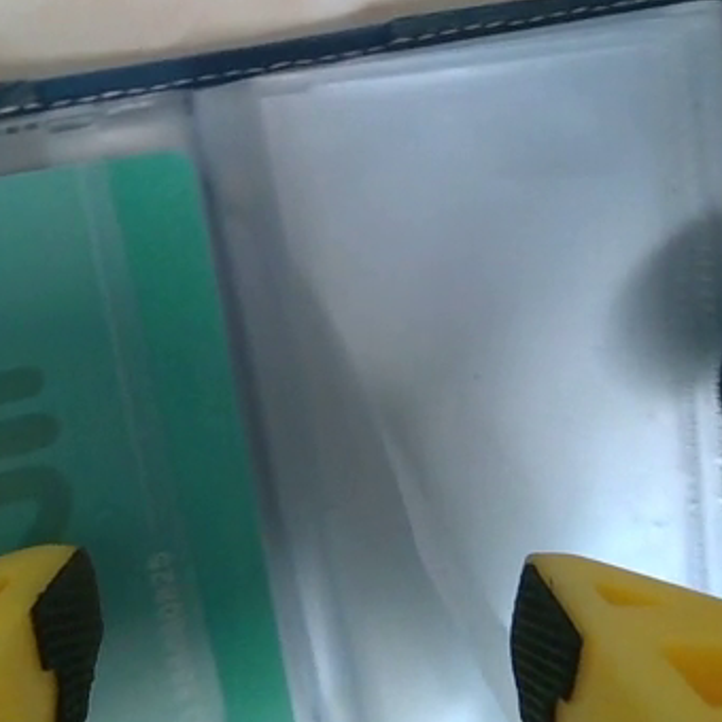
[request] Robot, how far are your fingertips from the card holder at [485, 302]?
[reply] 45 mm.
